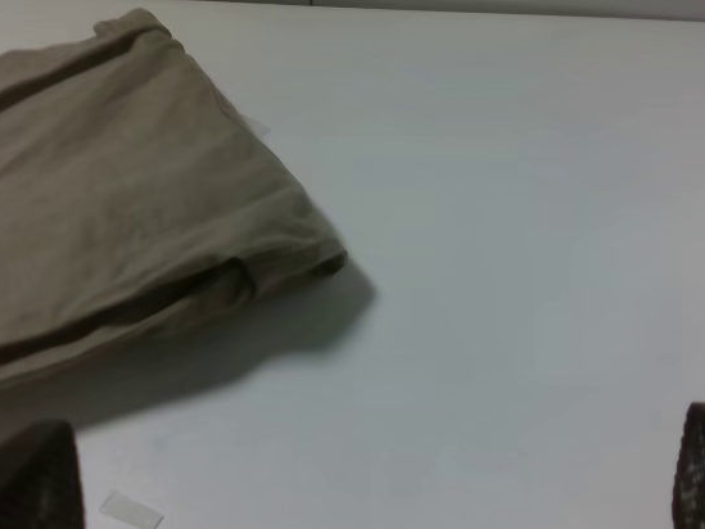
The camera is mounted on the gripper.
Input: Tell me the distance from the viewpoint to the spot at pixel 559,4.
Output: about 26.4 in
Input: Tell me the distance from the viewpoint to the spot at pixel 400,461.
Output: about 16.1 in
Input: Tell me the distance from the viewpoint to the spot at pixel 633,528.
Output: about 15.2 in
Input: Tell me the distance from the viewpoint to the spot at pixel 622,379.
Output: about 17.4 in
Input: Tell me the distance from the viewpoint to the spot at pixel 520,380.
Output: about 17.3 in
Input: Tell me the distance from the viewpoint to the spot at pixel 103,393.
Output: about 17.0 in
